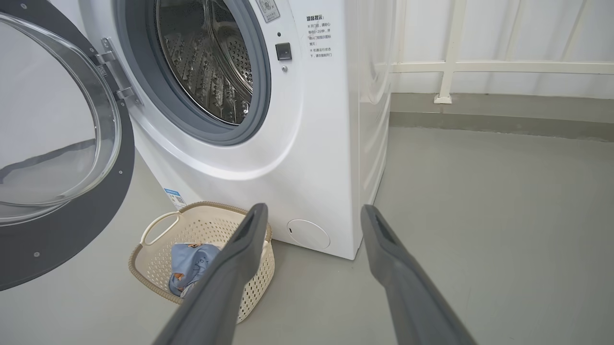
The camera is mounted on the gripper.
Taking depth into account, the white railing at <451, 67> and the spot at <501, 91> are 28.2 cm apart.
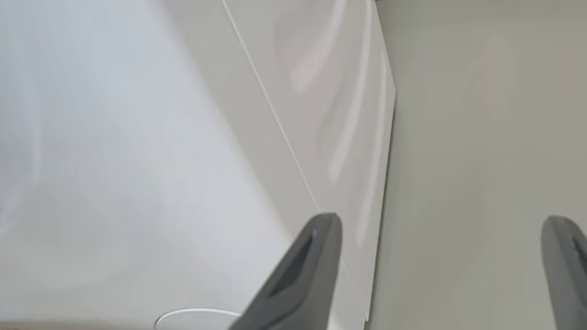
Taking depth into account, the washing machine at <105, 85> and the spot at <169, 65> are 3.7 cm apart.
